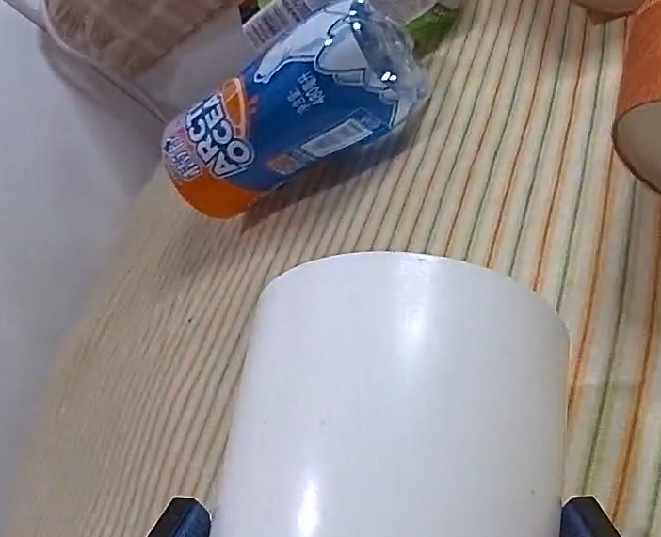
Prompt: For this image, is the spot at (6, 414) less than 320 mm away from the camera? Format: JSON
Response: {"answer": false}

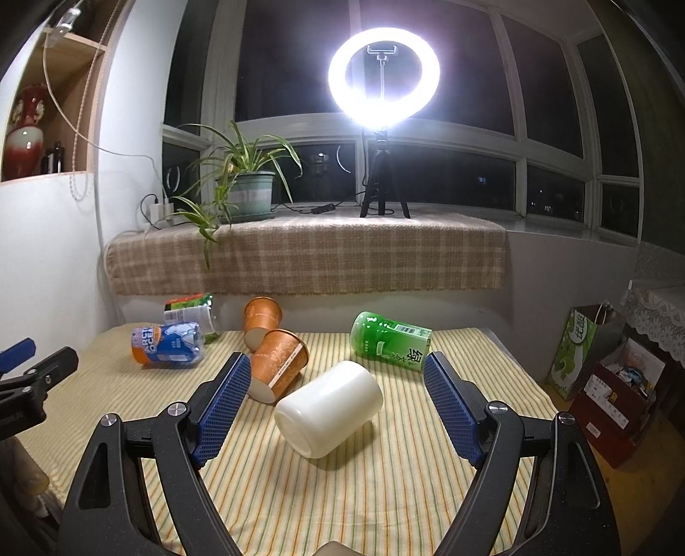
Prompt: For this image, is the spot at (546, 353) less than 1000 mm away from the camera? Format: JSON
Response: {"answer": true}

